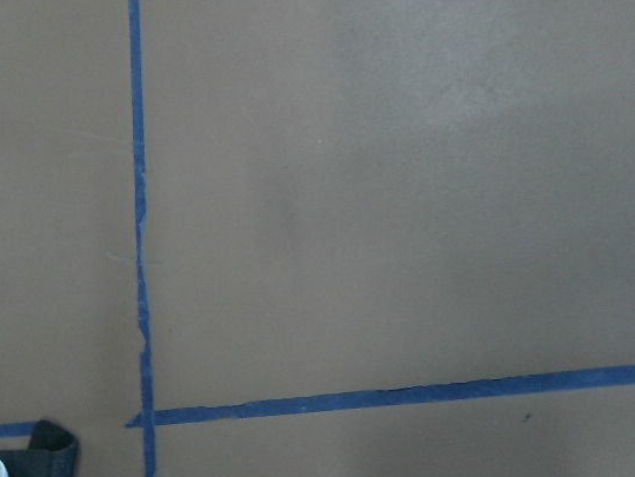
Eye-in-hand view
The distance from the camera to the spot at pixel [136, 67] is 16.7 inches.
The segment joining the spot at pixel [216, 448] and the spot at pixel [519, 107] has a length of 11.4 inches.
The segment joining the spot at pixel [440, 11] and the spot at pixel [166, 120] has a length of 8.3 inches.
